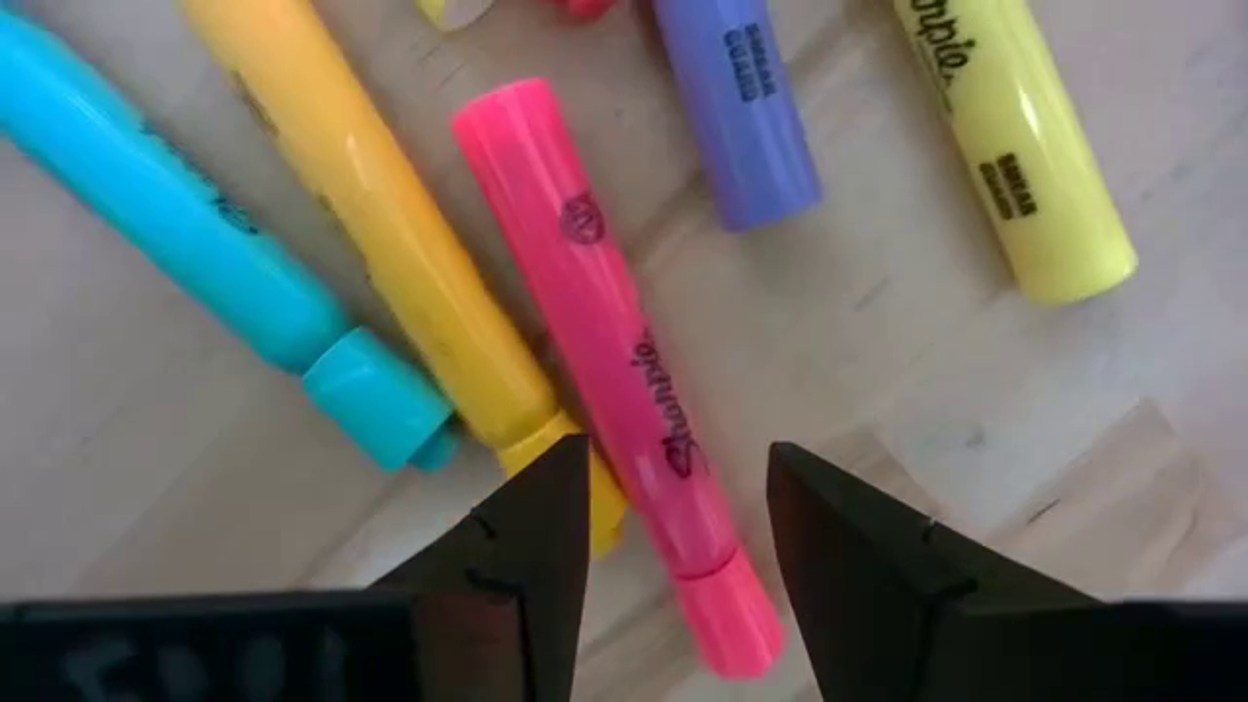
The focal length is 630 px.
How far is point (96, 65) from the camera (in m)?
0.110
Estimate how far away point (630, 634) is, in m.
0.139
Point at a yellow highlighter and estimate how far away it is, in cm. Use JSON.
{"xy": [390, 254], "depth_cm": 10.4}
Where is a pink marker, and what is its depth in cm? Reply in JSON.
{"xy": [623, 361], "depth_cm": 11.0}
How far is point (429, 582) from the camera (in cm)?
6.0
